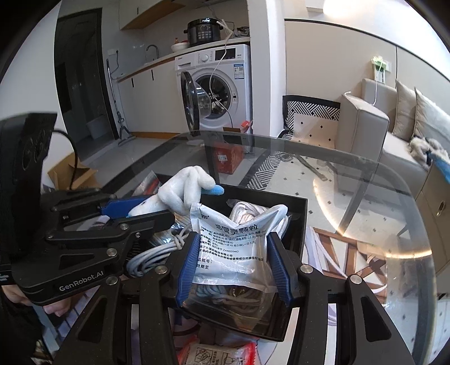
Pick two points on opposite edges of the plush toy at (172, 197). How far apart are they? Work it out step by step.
Actual span ≈ 3.2 cm
Edge pixels: (164, 183), (183, 215)
Span in the image = √((183 - 164)² + (215 - 183)²) = 37 px
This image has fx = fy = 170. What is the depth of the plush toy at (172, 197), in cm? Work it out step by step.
Depth = focal length · actual span / span in the image = 170 · 3.2 / 37 = 14.7 cm
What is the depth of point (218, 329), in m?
0.121
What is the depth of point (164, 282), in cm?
7.1
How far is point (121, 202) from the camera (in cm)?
13.5
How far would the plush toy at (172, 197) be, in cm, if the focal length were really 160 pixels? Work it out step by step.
Depth = focal length · actual span / span in the image = 160 · 3.2 / 37 = 13.8 cm
